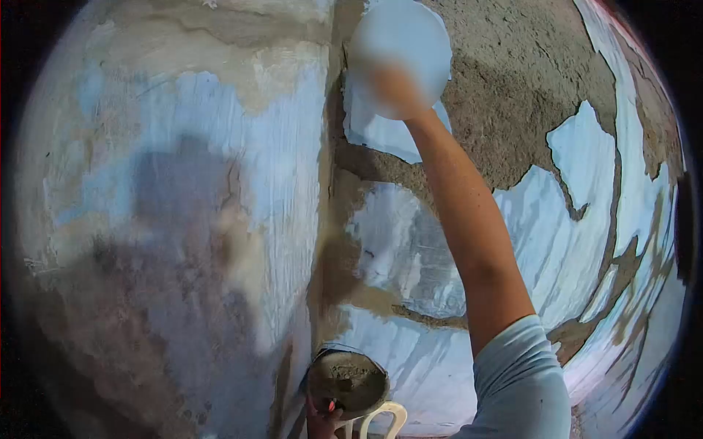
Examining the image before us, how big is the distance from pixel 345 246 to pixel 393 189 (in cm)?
17.9

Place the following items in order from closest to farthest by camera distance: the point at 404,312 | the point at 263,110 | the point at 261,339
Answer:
the point at 263,110 < the point at 261,339 < the point at 404,312

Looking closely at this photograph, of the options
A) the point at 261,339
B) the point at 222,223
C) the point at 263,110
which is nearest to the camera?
the point at 222,223

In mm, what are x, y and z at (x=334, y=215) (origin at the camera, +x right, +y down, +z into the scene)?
(-36, -30, 521)

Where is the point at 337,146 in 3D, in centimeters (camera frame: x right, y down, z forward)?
(-2.5, -17.6, 46.0)

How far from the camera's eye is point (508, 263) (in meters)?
0.21

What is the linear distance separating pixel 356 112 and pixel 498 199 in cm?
36.5

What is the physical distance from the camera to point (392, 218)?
497 millimetres

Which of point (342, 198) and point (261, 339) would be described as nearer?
point (261, 339)

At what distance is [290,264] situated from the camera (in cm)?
38.0

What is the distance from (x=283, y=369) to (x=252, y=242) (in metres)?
0.33

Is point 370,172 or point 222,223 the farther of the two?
point 370,172

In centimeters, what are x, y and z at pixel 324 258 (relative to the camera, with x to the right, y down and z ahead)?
(-6.5, 7.7, 57.1)

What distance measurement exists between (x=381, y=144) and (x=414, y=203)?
0.14m

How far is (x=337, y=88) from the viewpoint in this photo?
0.41 metres

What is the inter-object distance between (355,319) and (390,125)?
20.85 inches

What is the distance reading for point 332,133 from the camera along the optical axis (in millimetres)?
451

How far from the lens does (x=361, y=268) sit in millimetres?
559

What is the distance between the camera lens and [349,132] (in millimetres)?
442

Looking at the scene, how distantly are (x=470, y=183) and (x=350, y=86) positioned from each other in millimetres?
325

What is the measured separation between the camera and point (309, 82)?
29.9 centimetres

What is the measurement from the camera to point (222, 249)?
0.20 m

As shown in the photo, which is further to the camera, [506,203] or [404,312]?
[404,312]
